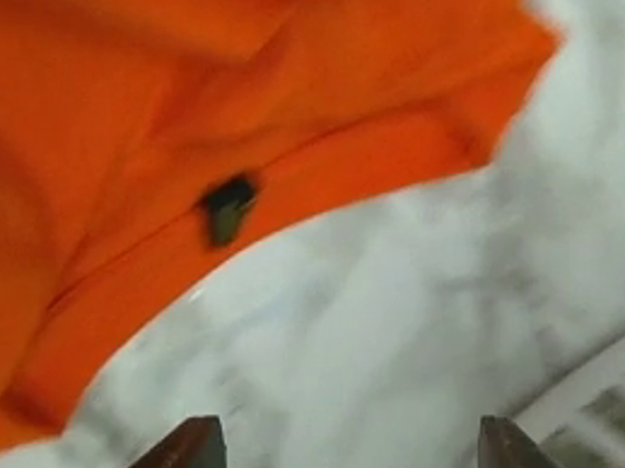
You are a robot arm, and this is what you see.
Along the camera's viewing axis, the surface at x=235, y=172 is 10.1in out.
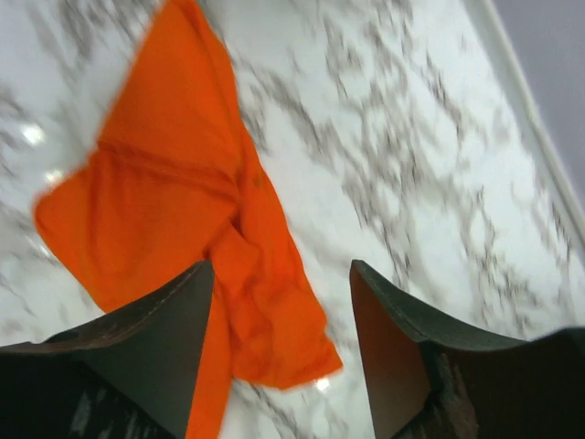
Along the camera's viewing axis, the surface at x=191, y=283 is 4.6in out.
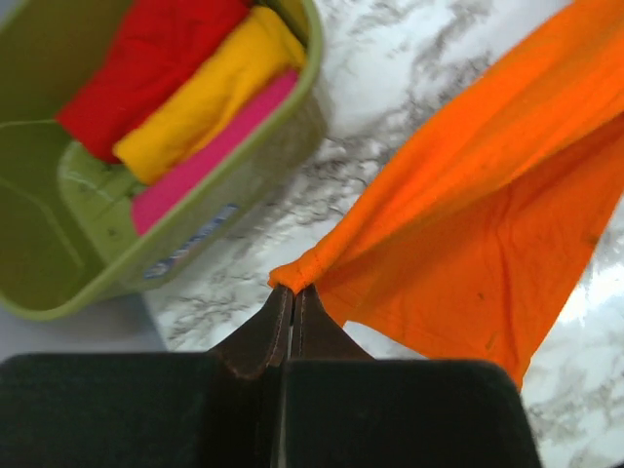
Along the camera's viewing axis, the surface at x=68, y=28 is 15.8in out.
